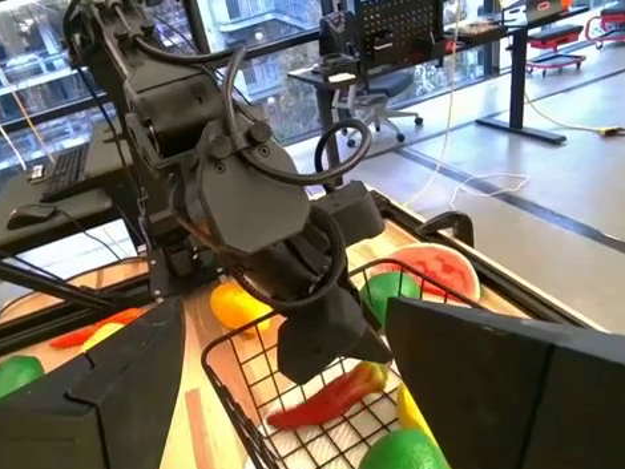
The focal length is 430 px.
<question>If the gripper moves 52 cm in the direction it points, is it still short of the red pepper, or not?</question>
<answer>no</answer>
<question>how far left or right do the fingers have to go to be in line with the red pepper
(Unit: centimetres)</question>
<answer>right 7.0 cm</answer>
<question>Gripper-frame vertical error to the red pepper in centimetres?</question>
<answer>down 24.4 cm</answer>
